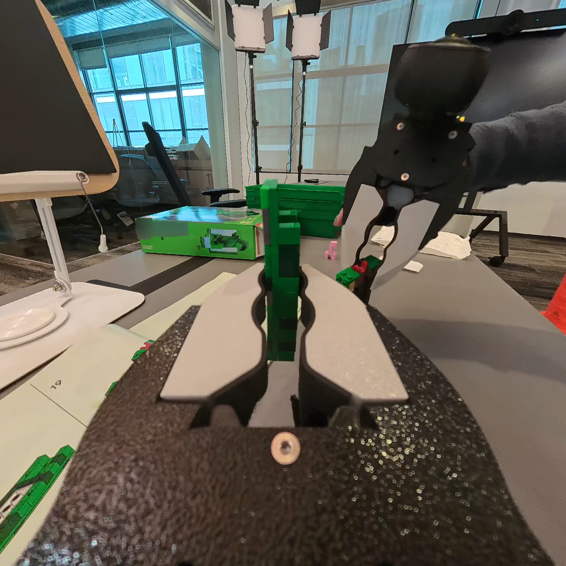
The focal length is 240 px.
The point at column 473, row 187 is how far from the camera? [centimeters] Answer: Approximately 25.3 cm
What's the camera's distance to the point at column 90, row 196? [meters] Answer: Approximately 2.900 m
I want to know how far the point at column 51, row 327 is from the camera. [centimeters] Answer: Approximately 27.8 cm
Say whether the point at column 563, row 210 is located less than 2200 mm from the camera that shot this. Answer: No
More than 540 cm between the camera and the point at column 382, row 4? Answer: No
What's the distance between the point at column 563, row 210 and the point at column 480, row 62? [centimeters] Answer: Approximately 476.7 cm
